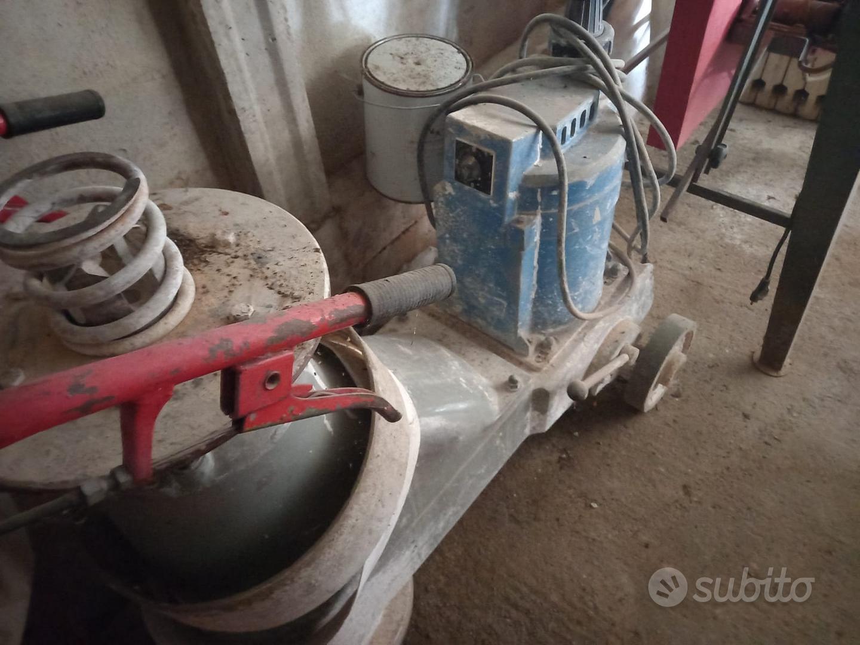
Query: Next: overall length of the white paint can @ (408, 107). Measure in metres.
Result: 0.34
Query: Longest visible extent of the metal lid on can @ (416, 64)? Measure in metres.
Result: 0.22
